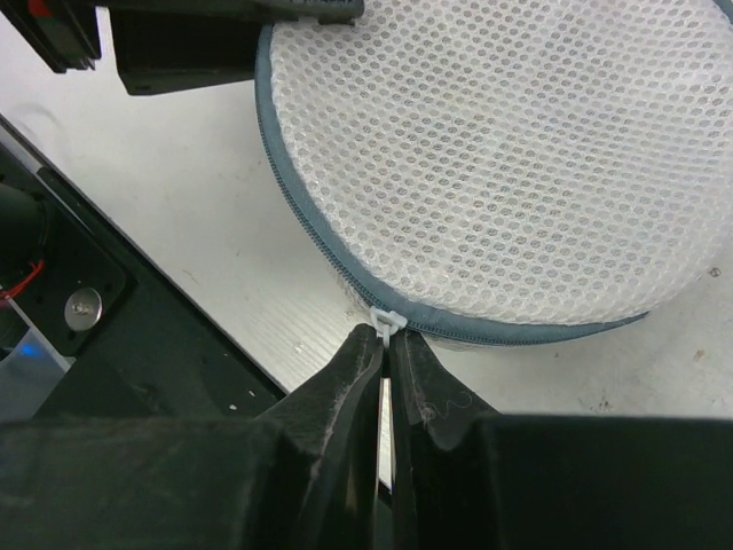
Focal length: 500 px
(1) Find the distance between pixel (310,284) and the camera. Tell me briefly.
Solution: Around 30.6 centimetres.
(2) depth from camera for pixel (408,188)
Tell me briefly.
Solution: Maybe 14.0 centimetres.
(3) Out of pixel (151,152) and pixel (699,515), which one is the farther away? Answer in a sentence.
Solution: Pixel (151,152) is further.
